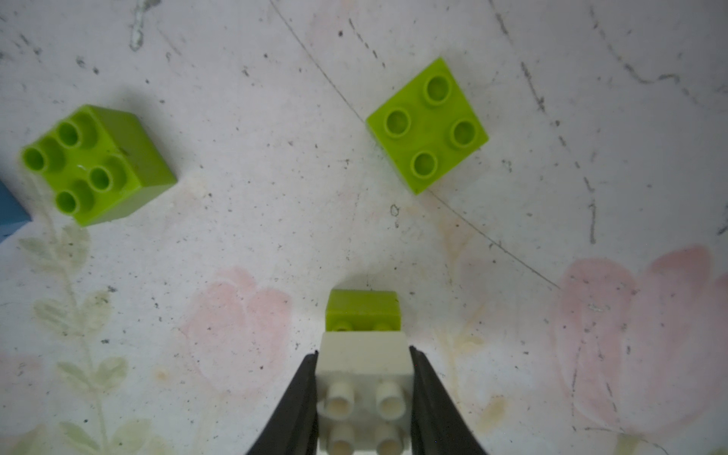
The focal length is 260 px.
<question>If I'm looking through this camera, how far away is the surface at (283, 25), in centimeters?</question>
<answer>10.1 centimeters</answer>
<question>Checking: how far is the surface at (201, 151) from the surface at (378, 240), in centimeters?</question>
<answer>8.6 centimeters</answer>
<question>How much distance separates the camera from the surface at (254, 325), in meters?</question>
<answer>0.129 meters</answer>
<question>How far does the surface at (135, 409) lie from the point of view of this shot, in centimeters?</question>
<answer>14.0 centimeters</answer>
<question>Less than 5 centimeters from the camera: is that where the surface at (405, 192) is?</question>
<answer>Nope</answer>
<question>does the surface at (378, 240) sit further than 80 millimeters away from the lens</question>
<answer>Yep</answer>
